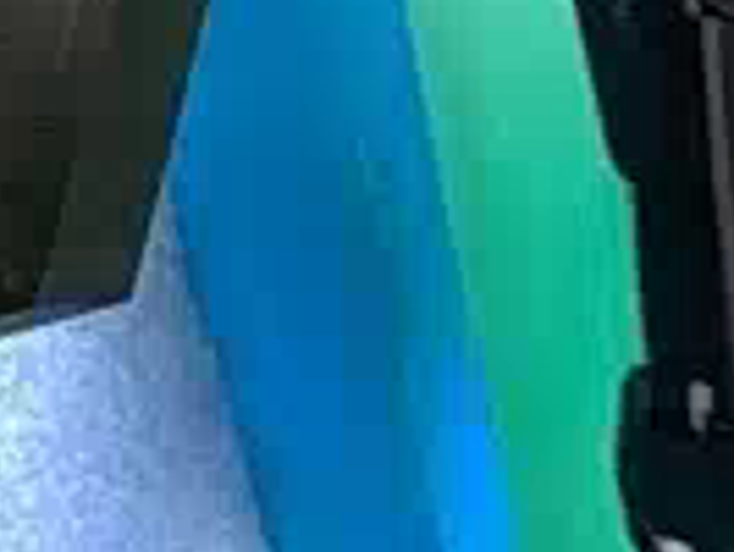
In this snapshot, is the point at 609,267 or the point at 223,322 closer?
the point at 223,322

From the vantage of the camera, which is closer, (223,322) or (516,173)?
(223,322)

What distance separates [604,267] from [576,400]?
0.049 meters

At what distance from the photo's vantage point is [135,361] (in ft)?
1.072

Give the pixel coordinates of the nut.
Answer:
[24, 46]

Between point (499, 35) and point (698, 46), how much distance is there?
26.5 centimetres

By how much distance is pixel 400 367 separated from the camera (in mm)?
270

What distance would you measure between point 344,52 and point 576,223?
18.3 centimetres

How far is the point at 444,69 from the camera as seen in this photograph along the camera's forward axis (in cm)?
39.1

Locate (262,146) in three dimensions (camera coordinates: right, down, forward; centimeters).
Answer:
(-2.5, -3.1, 29.1)

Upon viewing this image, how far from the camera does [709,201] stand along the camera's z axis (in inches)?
5.64

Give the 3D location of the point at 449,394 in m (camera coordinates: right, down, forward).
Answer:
(0.019, 0.027, 0.274)

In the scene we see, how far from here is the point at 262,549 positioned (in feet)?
1.140

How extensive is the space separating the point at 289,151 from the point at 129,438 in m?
0.097

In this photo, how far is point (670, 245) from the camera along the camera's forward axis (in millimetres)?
149

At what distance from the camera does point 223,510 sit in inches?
13.40

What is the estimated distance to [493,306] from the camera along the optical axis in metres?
0.404
